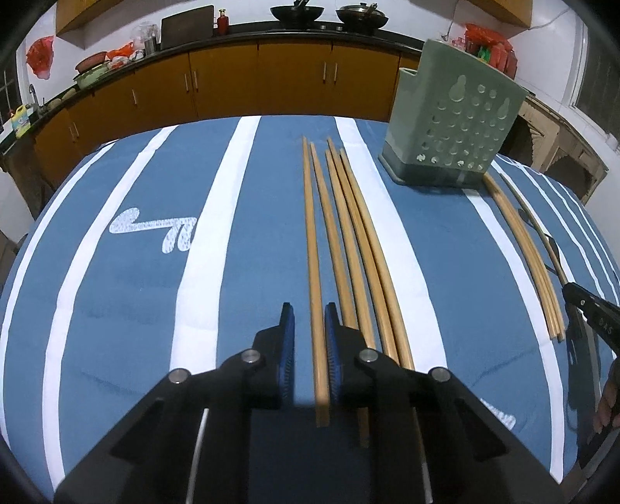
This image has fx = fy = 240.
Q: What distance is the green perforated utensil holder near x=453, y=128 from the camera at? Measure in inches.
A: 6.6 inches
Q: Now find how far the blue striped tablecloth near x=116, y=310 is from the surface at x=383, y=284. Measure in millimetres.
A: 184 millimetres
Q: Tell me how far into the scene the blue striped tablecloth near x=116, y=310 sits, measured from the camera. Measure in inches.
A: 4.8 inches
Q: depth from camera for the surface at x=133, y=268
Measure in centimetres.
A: 14.3 centimetres
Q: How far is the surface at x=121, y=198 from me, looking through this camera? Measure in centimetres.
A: 19.0 centimetres
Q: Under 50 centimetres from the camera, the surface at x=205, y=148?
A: yep
